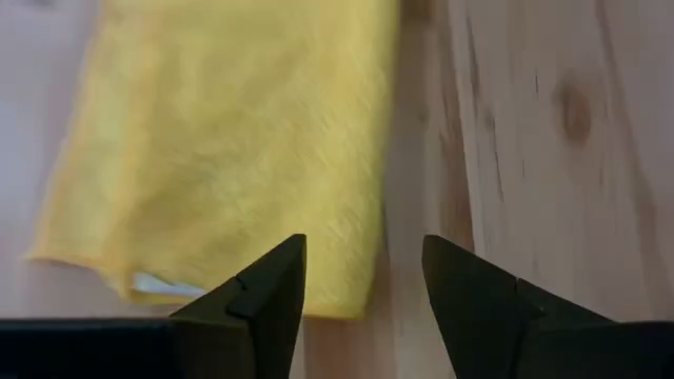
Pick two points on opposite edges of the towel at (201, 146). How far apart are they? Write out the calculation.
True size ≈ 16.0 cm
Opposite edges: (69, 136), (382, 160)
Apparent size = √((382 − 69)² + (160 − 136)²) = 314 px
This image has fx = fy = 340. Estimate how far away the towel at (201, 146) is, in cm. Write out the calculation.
Depth = focal length × true size / apparent size = 340 × 16.0 / 314 = 17.3 cm
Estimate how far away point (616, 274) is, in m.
0.17
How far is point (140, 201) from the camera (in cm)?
16.9
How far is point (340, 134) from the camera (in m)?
0.17
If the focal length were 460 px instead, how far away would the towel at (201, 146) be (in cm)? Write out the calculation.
Depth = focal length × true size / apparent size = 460 × 16.0 / 314 = 23.4 cm
